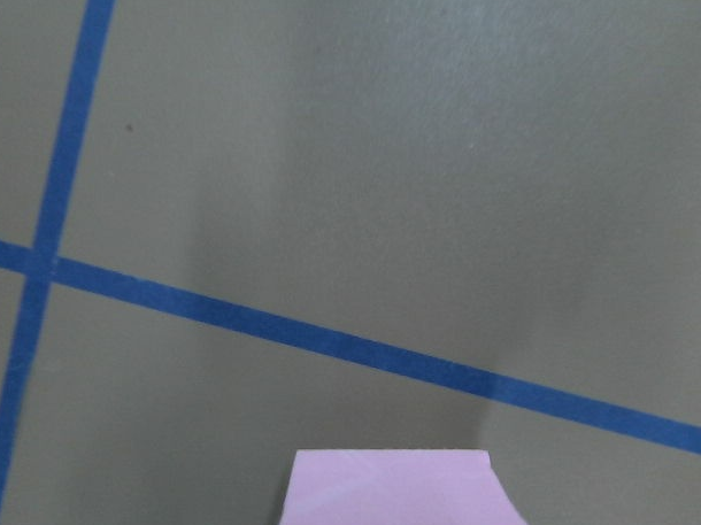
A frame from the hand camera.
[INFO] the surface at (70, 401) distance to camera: 203 millimetres.
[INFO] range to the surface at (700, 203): 192 millimetres.
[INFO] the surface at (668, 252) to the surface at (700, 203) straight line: 21 millimetres.
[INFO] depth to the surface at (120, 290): 200 millimetres.
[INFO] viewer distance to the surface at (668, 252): 193 millimetres.
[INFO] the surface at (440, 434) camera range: 200 millimetres.
